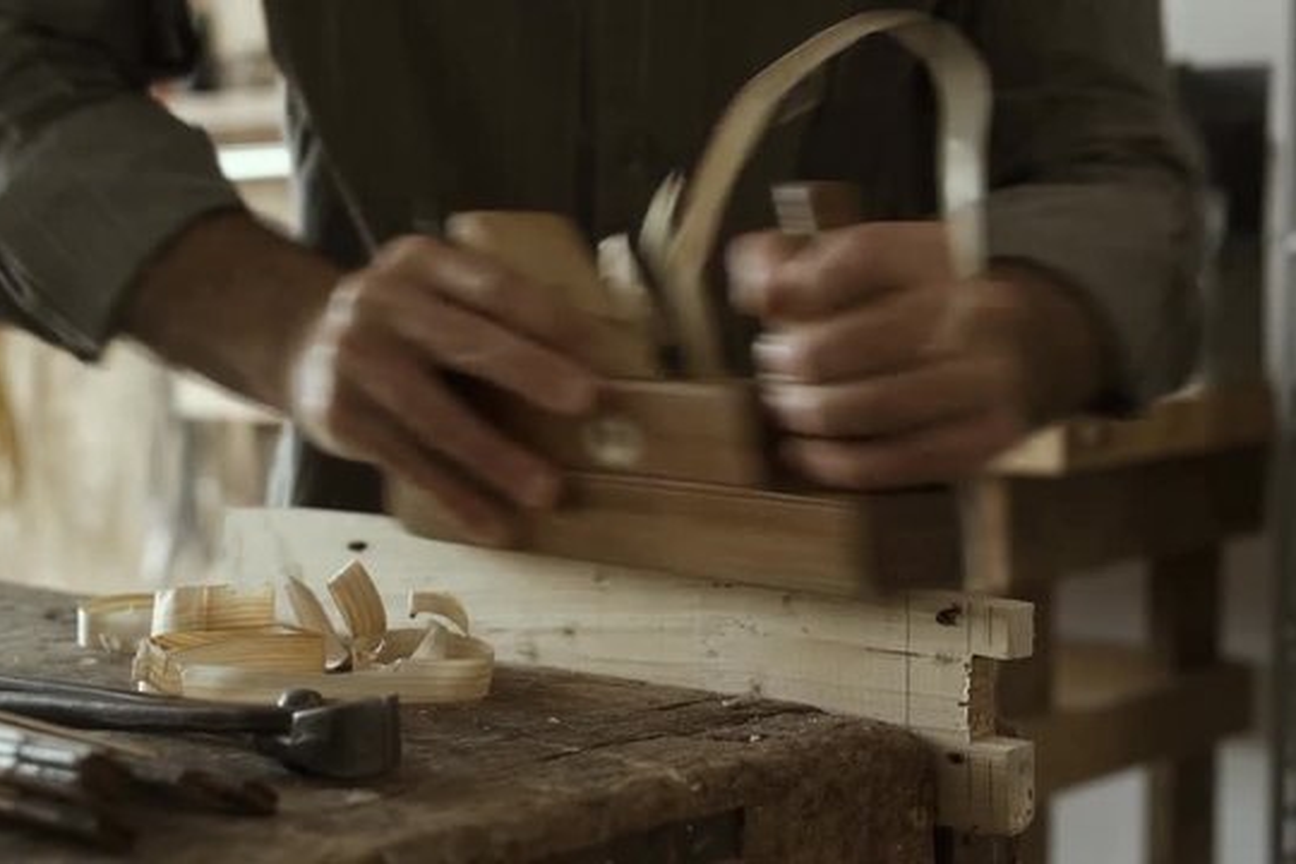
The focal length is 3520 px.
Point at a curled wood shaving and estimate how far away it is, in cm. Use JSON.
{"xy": [286, 649], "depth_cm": 154.6}
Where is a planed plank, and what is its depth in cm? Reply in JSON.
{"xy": [706, 639], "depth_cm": 156.0}
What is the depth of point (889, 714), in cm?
149.8
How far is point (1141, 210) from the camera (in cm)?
181.2
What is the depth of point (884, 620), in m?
1.500
